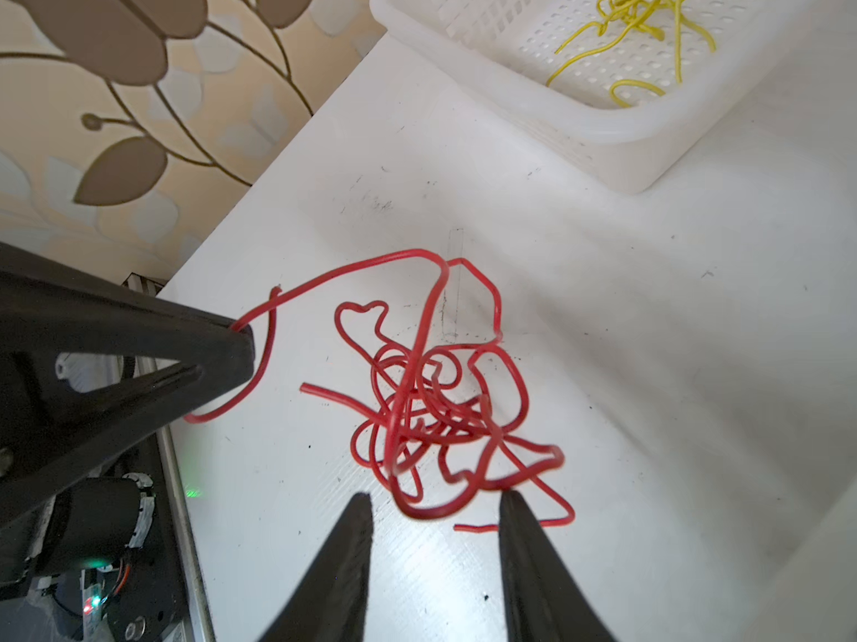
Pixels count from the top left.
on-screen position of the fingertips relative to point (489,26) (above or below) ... below
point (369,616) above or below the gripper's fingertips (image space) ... below
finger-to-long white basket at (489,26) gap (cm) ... 36.7
